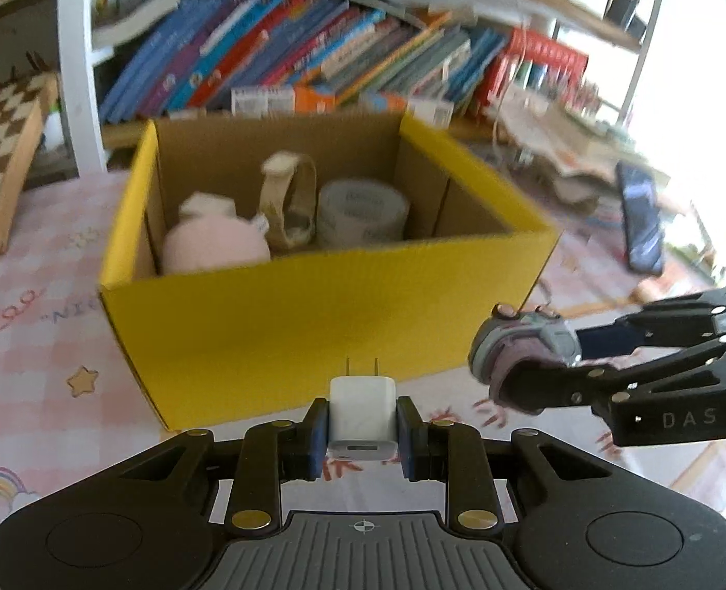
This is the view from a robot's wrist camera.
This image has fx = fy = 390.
Question: Tell me whether point <296, 147> is closer to the camera than point <443, 325>.
A. No
B. Yes
Answer: A. No

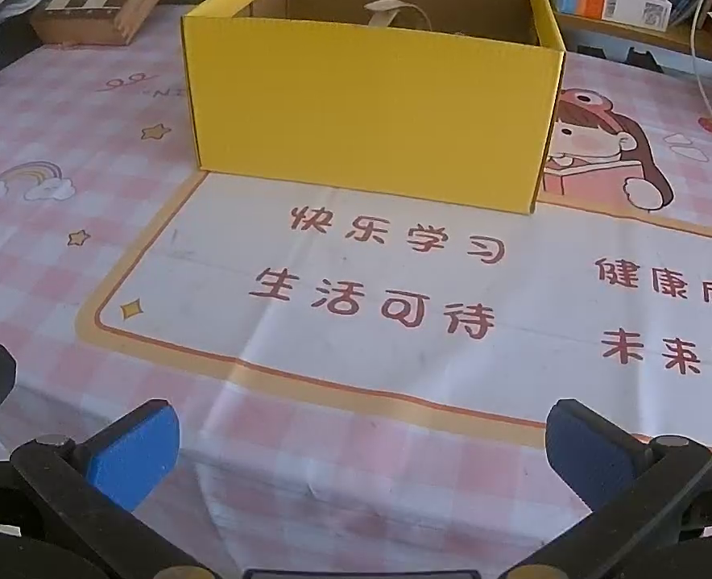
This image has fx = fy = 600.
Question: Tell me whether point <185, 27> is closer to the camera than point <42, 136>.
A. No
B. Yes
Answer: B. Yes

